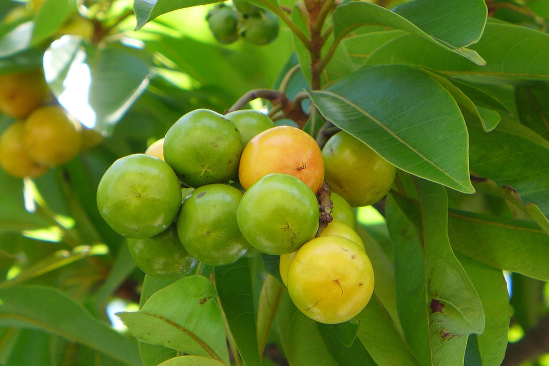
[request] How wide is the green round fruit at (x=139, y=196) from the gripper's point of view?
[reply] 1.1 in
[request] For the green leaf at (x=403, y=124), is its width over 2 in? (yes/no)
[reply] No
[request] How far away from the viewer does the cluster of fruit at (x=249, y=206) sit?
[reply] 10.6 in
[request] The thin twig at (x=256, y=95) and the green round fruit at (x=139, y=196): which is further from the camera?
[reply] The thin twig
